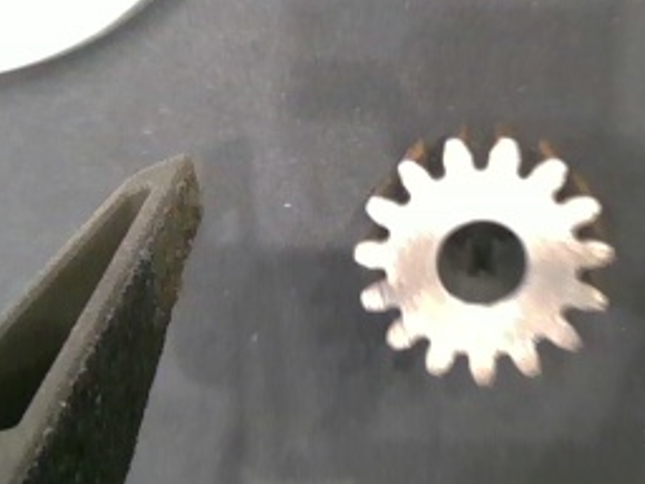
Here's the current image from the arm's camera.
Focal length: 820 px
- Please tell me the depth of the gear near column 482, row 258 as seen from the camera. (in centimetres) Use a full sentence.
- The distance from the camera to the gear near column 482, row 258 comes out to 14.3 cm.
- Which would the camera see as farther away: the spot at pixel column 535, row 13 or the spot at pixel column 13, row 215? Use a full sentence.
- Of the two, the spot at pixel column 535, row 13 and the spot at pixel column 13, row 215, the farther is the spot at pixel column 13, row 215.
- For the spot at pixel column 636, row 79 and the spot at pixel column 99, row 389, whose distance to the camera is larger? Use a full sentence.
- When the spot at pixel column 636, row 79 and the spot at pixel column 99, row 389 are compared by camera distance, the farther is the spot at pixel column 636, row 79.
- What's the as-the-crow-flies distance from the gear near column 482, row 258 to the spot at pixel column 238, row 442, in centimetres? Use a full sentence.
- The gear near column 482, row 258 and the spot at pixel column 238, row 442 are 6.9 cm apart.
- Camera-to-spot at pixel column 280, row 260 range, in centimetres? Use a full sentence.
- The range from the camera to the spot at pixel column 280, row 260 is 16.5 cm.
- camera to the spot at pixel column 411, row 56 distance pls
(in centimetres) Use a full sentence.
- The range from the camera to the spot at pixel column 411, row 56 is 14.9 cm.
